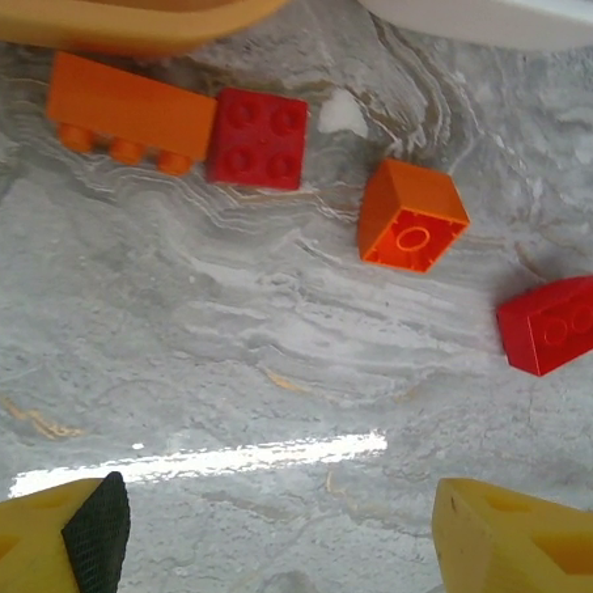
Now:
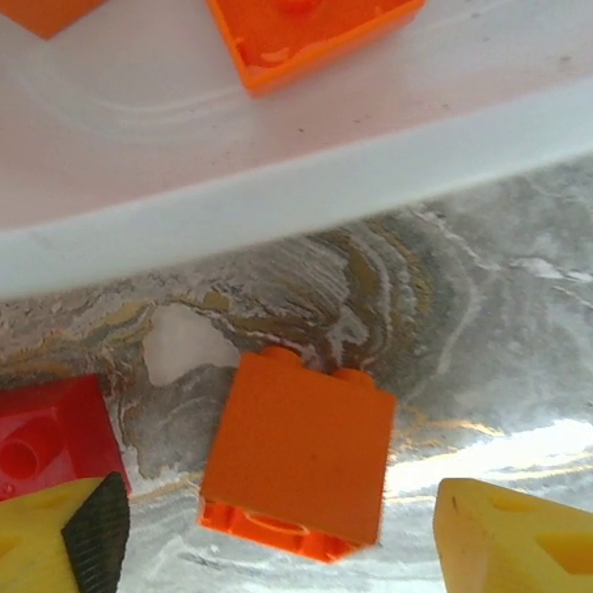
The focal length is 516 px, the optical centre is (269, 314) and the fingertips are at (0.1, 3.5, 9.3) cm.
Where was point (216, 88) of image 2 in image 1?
out of view
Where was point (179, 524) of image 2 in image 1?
[302, 220]
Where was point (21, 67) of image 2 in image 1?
out of view
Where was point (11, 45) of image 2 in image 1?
out of view
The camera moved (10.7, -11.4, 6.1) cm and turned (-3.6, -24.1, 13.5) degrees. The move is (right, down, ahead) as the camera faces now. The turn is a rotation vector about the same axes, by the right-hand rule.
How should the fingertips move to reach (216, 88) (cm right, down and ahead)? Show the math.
In image 1: out of view, so can't triangulate
Estimated depth ≈ 9.5 cm
Right of the camera = (x - centre x) · depth / focal length = (216 - 269) · 9.5 / 516 = -1.0 cm
Down from the camera = (y - centre y) · depth / focal length = (88 - 314) · 9.5 / 516 = -4.2 cm
From the fingertips = (right, down, depth) - fingertips = (-1.0, -4.2, 9.5) - (0.1, 3.5, 9.3) = (-1.1, -7.7, 0.2) cm
Is that point where the fingertips would close? no
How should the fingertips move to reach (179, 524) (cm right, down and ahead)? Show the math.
In image 1: (302, 220)
Lens distortion: small
With the camera's turn undone = (302, 220) rotated by (3.6, 24.1, -13.5) degrees = (509, 139)
Parallax in y = 139 - 524 = -385 px
Pixels from centre = 139 - 314 = -175 px
Depth = (focal length · move down - pixels from centre · move ahead) / parallax = (516 · (-11.4) - (-175) · 6.1) / (-385) = (-5882.4 - (-1067.5)) / (-385) = -4814.9 / (-385) = 12.5 cm
Right of the camera = (x - centre x) · depth / focal length = (179 - 269) · 12.5 / 516 = -2.2 cm
Down from the camera = (y - centre y) · depth / focal length = (524 - 314) · 12.5 / 516 = 5.1 cm
From the fingertips = (right, down, depth) - fingertips = (-2.2, 5.1, 12.5) - (0.1, 3.5, 9.3) = (-2.3, 1.6, 3.2) cm
Is that point where the fingertips would close? no
